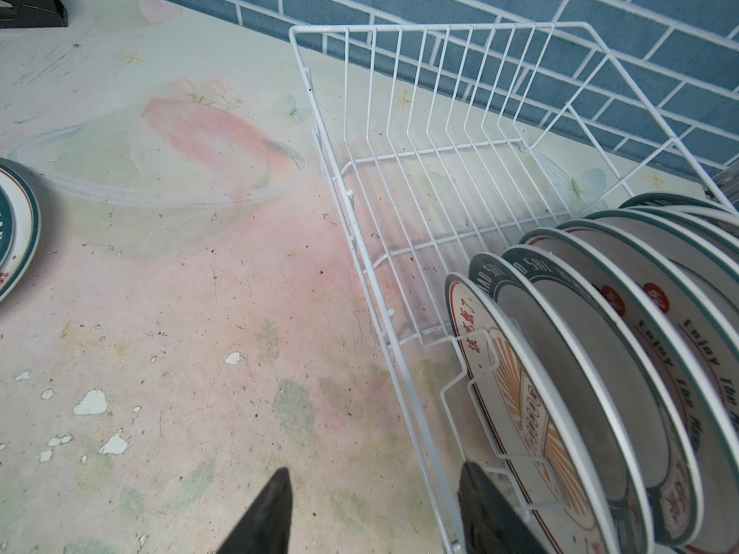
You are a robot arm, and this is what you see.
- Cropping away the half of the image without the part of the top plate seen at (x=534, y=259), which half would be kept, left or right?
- right
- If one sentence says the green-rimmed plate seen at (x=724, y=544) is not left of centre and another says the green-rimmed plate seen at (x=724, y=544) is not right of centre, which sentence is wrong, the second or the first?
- the second
